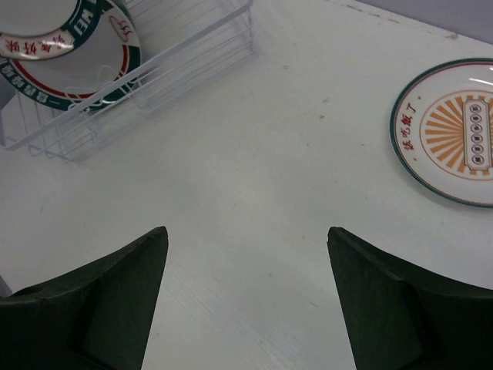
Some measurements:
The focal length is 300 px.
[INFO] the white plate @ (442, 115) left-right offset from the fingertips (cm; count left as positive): -24.7
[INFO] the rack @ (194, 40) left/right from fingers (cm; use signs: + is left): 7.1
